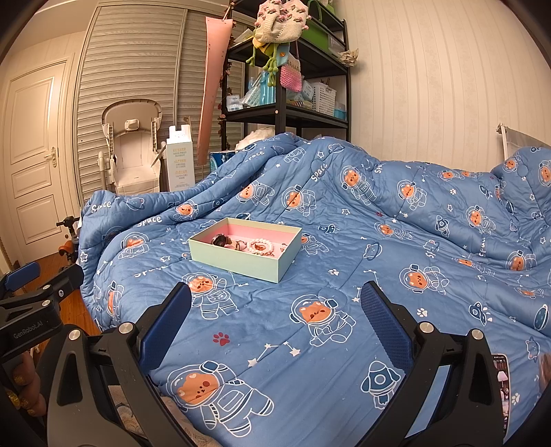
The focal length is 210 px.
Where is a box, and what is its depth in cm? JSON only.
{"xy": [270, 269], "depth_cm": 34.8}
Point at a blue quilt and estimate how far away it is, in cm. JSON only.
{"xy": [288, 362], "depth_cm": 20.5}
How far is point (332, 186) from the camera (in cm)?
63.4
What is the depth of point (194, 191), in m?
0.65
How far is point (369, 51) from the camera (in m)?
1.06
